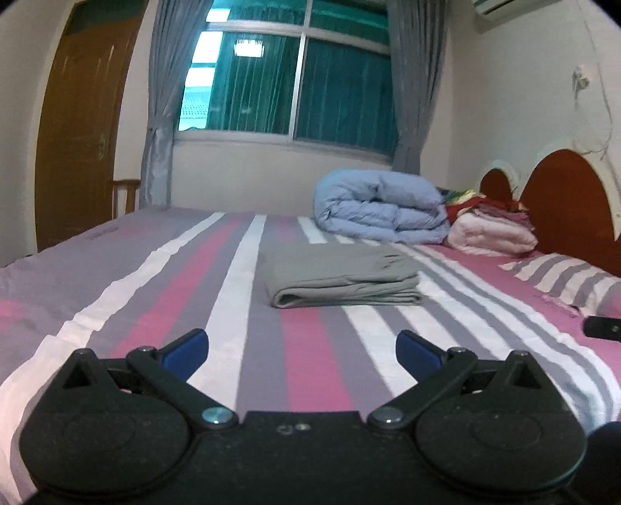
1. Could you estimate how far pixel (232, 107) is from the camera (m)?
1.71 metres.
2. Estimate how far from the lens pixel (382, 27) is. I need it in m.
1.66 metres.
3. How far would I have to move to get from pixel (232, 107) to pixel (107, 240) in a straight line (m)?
1.44 metres.
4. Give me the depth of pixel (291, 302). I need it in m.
0.44 metres.
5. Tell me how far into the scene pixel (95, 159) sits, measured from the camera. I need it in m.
1.52 metres.
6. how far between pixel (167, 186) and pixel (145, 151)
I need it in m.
0.28 metres.
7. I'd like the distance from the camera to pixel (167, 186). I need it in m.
1.65 metres.
